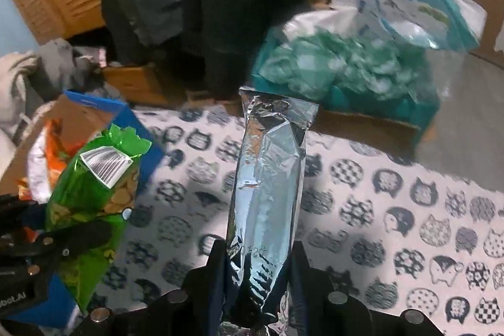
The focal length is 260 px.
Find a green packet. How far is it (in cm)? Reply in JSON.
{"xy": [97, 184], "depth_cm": 13.5}
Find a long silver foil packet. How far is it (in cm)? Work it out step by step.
Location: (269, 171)
Edges: (228, 226), (295, 233)
Apparent size = √((295 - 228)² + (233 - 226)²) = 67 px
Actual size ≈ 3.0 cm
Distance = focal length × actual size / apparent size = 260 × 3.0 / 67 = 11.6 cm
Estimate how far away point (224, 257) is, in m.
0.105
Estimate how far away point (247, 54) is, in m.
0.424
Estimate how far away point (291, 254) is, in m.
0.108
